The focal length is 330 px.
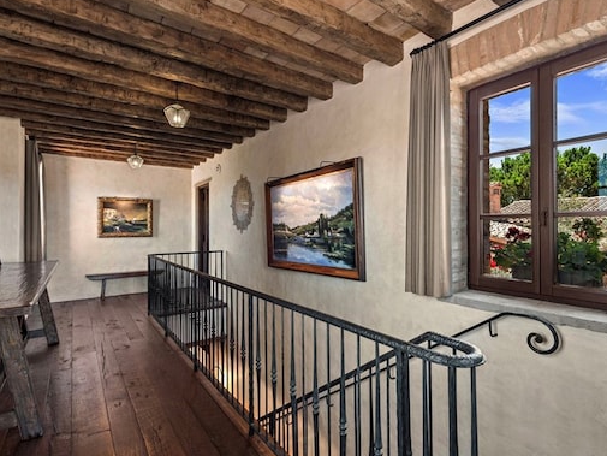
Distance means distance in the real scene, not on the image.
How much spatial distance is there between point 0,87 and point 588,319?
506 centimetres

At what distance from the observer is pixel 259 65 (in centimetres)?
300

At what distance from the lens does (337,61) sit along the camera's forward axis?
9.68 ft

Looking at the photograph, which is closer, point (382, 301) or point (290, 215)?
point (382, 301)

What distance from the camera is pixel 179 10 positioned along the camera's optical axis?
2.15 m

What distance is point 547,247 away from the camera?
1947 millimetres

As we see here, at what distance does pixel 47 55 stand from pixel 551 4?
3.58m

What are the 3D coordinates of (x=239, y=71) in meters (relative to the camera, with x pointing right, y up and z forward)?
(-0.55, 1.39, 3.01)

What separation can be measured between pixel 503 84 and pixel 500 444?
2359 mm

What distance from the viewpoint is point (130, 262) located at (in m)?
6.92

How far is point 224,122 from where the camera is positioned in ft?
14.1

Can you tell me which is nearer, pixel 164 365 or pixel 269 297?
pixel 269 297

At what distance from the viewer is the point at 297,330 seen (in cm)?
403

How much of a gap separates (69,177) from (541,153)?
24.0ft

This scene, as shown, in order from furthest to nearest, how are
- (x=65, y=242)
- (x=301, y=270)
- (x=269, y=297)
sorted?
1. (x=65, y=242)
2. (x=301, y=270)
3. (x=269, y=297)

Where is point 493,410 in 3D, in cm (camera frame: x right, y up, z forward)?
(122, -117, 202)

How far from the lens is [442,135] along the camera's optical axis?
2.25 metres

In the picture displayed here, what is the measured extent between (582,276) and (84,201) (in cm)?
746

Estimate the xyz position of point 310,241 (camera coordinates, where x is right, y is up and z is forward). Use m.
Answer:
(0.10, -0.16, 3.85)

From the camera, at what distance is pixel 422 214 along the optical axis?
2378 mm

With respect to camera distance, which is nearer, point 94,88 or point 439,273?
point 439,273

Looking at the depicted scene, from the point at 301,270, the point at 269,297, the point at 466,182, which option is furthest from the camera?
the point at 301,270

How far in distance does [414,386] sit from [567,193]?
1801 millimetres
